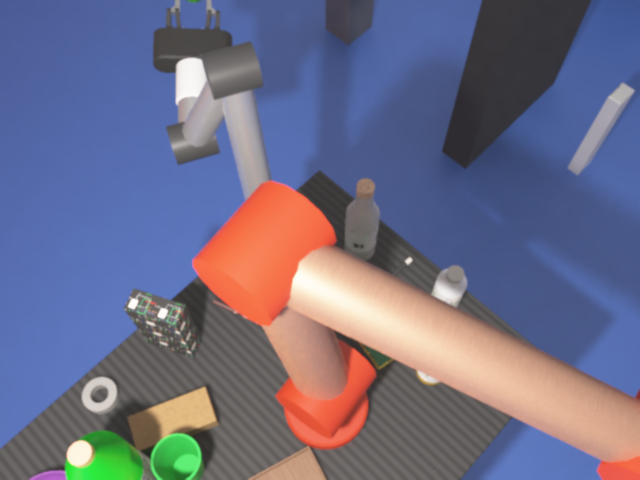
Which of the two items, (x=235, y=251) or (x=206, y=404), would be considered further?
(x=206, y=404)

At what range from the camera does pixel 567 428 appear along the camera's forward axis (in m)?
0.78

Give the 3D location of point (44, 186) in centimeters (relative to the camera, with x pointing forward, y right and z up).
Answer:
(245.4, -98.4, 19.1)

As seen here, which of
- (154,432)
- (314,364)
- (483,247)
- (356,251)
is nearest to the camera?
(314,364)

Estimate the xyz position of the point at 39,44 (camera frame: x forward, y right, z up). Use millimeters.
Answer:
(2756, -1125, 784)

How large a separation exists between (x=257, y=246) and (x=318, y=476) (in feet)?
1.95

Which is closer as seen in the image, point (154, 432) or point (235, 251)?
point (235, 251)

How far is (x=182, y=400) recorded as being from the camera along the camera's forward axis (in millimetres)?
1178

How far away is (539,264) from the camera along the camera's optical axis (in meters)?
2.30

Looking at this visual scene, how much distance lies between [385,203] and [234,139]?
4.504 ft

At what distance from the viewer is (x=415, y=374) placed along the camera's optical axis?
123.1 cm

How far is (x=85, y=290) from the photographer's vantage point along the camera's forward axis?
2270 millimetres

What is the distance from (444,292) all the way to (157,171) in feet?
5.06

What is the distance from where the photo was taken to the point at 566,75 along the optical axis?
2.67 m

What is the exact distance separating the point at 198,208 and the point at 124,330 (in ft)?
1.61

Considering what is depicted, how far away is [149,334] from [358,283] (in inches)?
23.03

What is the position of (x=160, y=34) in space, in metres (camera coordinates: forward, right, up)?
(1.208, -0.280, 0.361)

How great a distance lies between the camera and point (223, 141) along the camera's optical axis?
2.54m

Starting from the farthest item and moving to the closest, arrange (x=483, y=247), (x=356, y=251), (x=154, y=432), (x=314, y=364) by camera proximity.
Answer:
(x=483, y=247) > (x=356, y=251) > (x=154, y=432) > (x=314, y=364)

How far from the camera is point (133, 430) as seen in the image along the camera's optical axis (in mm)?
1156

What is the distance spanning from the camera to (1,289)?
2.27 metres

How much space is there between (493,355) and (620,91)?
65.07 inches

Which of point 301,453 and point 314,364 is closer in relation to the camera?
point 314,364
